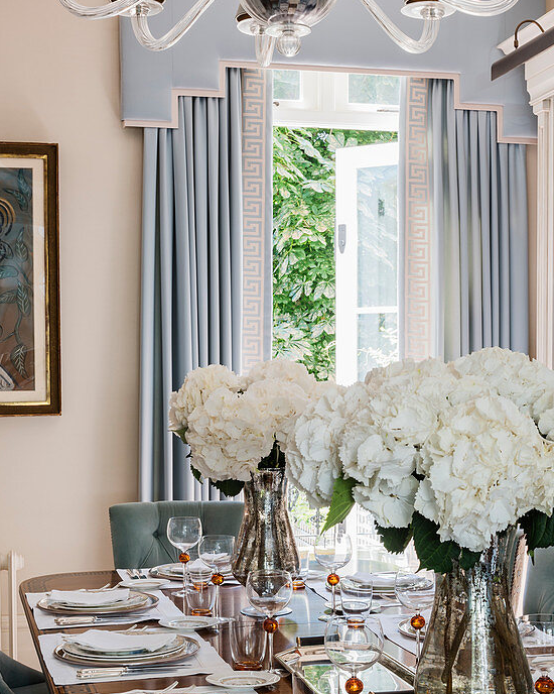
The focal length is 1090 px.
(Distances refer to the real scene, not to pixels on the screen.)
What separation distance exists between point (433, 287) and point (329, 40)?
1.10 meters

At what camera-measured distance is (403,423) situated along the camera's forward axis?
138cm

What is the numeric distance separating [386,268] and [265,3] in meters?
2.79

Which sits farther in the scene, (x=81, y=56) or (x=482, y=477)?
(x=81, y=56)

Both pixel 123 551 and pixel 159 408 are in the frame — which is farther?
pixel 159 408

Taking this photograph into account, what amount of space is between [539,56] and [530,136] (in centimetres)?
43

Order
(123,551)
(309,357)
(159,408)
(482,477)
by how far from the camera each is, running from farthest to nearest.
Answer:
(309,357), (159,408), (123,551), (482,477)

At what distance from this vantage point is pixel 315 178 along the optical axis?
6.50 meters

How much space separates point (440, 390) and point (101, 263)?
309 centimetres

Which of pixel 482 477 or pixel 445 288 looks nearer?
pixel 482 477

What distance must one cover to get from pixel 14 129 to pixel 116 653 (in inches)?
105

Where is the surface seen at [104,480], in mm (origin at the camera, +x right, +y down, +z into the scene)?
(-679, 526, 4291)

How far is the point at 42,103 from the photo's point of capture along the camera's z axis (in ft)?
14.0

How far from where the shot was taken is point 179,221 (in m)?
4.30

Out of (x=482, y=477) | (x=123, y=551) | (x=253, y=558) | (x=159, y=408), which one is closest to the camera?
(x=482, y=477)

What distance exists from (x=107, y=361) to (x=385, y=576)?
1.81 meters

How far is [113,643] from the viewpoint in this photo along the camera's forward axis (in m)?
2.15

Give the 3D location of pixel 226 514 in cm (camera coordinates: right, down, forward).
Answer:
(-16, 54, 348)

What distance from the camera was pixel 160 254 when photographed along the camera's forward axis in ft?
14.1

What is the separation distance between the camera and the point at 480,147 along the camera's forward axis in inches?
183

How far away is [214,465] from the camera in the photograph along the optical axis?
2395mm

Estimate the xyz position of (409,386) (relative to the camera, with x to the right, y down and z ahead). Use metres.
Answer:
(0.17, 0.05, 1.42)

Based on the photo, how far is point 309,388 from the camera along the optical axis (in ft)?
8.08
